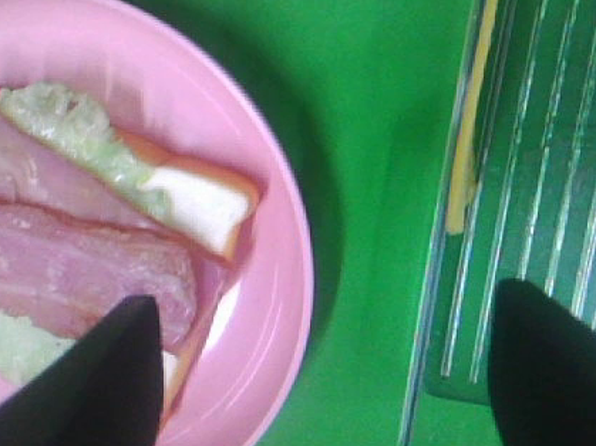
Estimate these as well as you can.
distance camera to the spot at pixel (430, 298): 28.5 cm
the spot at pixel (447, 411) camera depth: 29.6 cm
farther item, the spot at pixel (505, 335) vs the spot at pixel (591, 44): the spot at pixel (591, 44)
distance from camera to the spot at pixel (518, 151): 26.8 cm
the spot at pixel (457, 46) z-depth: 26.1 cm
